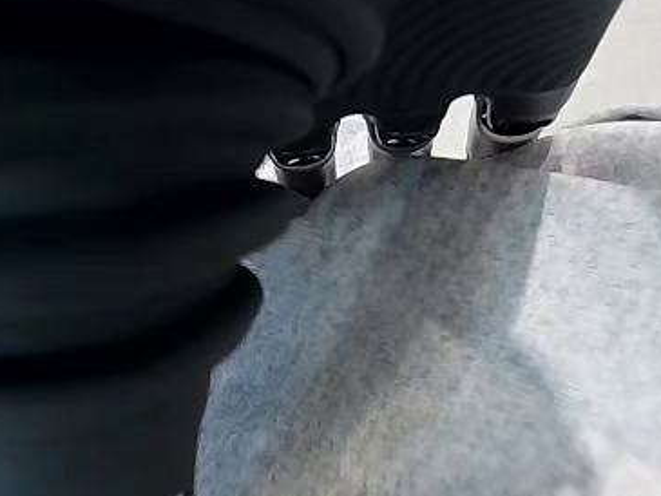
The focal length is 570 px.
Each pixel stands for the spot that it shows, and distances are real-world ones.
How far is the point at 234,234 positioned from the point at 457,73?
0.187ft

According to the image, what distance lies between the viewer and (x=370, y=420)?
0.407 ft

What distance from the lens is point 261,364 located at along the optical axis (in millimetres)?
137

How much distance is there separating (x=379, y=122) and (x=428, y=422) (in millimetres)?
71

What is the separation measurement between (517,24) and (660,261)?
0.239 feet

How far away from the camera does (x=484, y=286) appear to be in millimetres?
136

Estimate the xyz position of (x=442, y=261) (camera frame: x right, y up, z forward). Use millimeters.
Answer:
(28, -3, 140)

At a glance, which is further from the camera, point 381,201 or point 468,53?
point 381,201

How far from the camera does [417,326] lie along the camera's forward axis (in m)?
0.134

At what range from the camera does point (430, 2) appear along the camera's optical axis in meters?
0.081

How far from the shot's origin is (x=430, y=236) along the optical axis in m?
0.145

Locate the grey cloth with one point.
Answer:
(600, 438)

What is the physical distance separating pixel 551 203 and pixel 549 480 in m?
0.066

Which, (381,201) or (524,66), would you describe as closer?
(524,66)

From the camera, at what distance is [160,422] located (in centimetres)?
6.0

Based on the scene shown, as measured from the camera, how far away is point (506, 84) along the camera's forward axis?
10.6 cm

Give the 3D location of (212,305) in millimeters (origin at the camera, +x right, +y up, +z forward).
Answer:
(-13, -6, 64)

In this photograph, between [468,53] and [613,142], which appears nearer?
[468,53]
